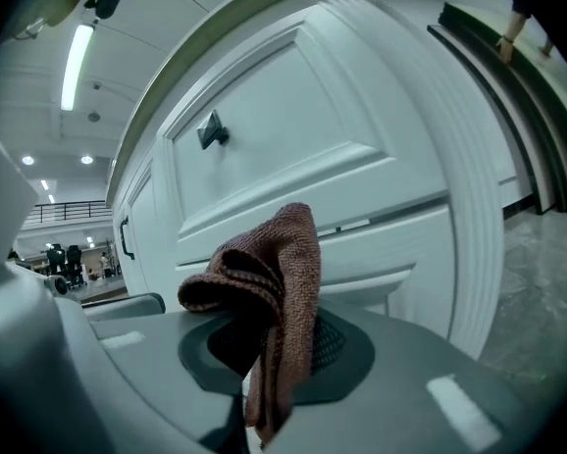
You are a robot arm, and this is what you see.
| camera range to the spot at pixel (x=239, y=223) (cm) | 12.4 |
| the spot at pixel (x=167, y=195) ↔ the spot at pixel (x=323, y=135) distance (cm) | 21.1 |
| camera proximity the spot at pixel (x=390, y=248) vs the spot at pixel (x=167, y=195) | spot at pixel (x=390, y=248) |
